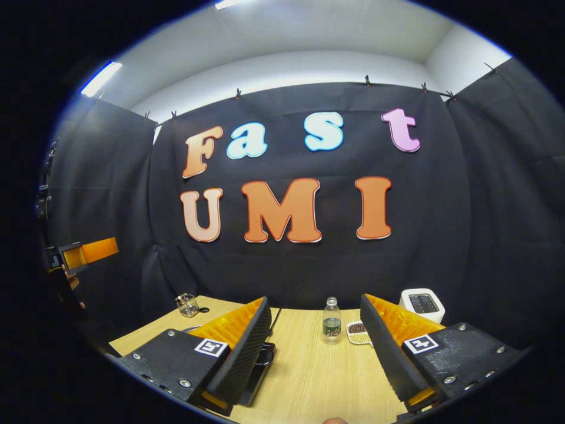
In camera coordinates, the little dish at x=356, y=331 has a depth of 51.8 cm.
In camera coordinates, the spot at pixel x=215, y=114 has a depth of 103.8 cm.
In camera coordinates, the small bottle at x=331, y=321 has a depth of 48.2 cm.
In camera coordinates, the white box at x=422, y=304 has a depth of 40.4 cm.
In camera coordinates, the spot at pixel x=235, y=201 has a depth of 94.6 cm.
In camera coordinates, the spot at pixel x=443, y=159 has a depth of 69.0 cm.
